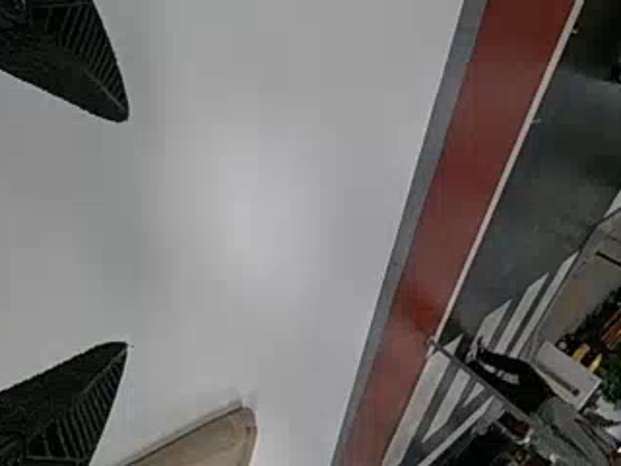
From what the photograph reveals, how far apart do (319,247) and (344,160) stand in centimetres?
9.5

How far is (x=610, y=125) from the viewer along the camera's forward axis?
12.232 ft

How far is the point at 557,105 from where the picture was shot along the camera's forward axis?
2787 mm

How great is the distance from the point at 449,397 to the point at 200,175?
17.043 feet

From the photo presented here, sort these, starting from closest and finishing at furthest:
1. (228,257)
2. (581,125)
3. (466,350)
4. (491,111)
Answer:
(228,257) → (491,111) → (581,125) → (466,350)

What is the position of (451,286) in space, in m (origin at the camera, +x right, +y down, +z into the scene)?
(1.055, 0.402, 3.198)

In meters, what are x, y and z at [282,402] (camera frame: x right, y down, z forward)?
(-0.038, 0.225, 0.554)

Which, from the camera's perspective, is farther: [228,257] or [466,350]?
[466,350]

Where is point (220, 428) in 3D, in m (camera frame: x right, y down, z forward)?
(-0.101, 0.217, 0.464)

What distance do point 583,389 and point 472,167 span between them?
5.758 m

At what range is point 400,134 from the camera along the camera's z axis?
0.418 meters

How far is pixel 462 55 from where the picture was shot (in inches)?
73.53

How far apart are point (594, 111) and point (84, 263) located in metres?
3.972

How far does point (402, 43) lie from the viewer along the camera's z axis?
0.353m

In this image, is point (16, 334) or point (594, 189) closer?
point (16, 334)

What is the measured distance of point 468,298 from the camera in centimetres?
360.0

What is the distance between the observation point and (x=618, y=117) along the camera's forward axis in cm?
378.9

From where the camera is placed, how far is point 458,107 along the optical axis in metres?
2.055

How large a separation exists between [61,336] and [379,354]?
285.0 cm

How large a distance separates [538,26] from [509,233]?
1.716 m

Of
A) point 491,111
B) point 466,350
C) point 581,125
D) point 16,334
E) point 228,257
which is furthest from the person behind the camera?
point 466,350

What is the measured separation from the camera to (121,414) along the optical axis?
1.221ft

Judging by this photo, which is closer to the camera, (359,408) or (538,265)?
(359,408)
